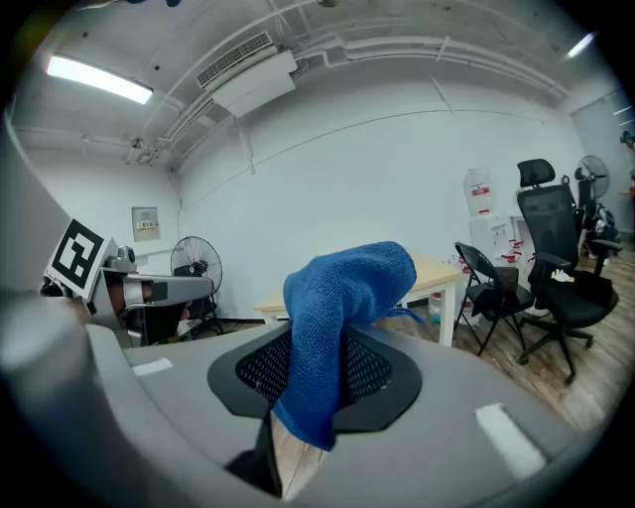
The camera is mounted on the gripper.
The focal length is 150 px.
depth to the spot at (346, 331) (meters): 0.087
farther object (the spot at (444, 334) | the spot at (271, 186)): spot at (271, 186)
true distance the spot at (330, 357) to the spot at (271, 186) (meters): 1.921
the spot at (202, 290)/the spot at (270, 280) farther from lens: spot at (270, 280)
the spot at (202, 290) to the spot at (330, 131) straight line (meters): 1.923
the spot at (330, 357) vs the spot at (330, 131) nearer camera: spot at (330, 357)
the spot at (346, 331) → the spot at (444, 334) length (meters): 0.824
